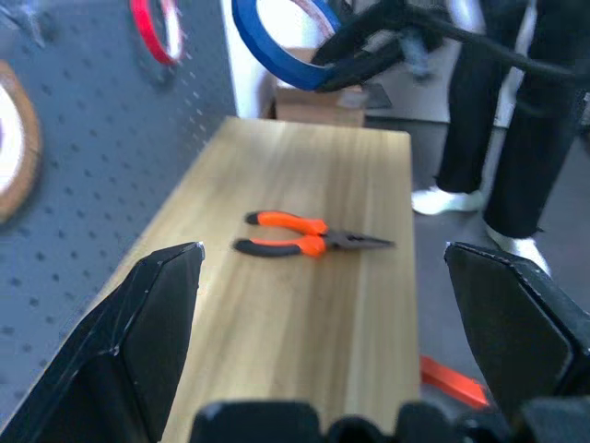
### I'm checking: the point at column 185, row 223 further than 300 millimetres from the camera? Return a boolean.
True

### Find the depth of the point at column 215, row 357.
Approx. 288 millimetres

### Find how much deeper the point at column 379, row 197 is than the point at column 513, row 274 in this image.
Approx. 360 millimetres

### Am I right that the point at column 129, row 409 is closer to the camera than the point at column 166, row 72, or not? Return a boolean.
True

